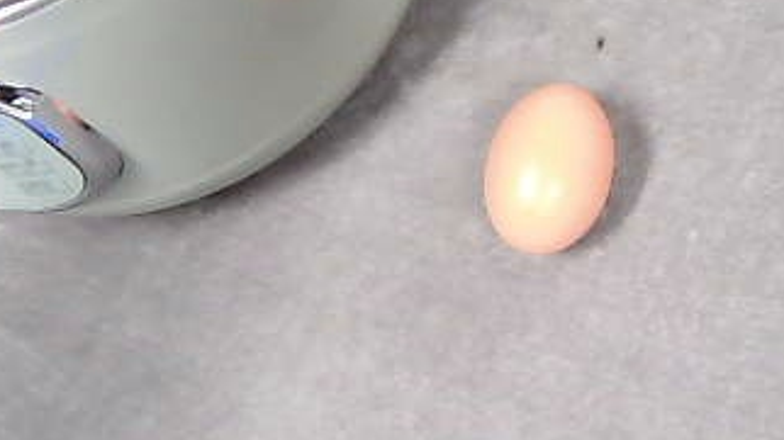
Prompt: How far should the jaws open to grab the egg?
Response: approx. 41 millimeters

